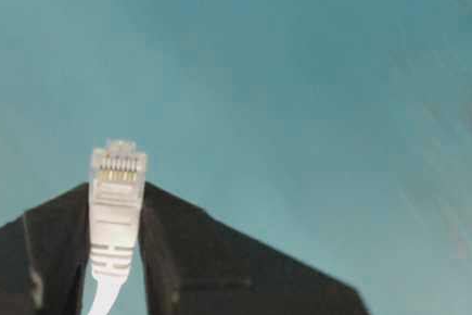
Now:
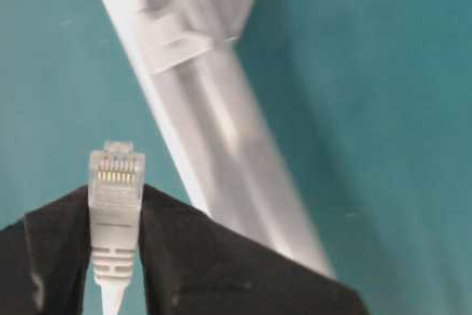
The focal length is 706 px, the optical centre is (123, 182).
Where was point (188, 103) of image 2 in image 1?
out of view
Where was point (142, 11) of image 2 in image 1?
out of view
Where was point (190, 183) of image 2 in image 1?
out of view
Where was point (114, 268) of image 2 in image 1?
moved
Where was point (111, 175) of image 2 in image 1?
moved
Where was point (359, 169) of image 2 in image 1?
out of view
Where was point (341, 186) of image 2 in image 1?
out of view
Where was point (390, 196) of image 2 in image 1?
out of view
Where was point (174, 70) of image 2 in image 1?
out of view
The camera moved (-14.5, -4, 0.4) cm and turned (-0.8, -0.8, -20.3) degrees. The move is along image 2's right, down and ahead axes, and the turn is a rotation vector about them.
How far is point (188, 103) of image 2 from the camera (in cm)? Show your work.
In image 1: out of view, so can't triangulate
Depth ≈ 22.2 cm
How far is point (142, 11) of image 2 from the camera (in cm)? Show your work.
In image 1: out of view, so can't triangulate
Depth ≈ 21.8 cm
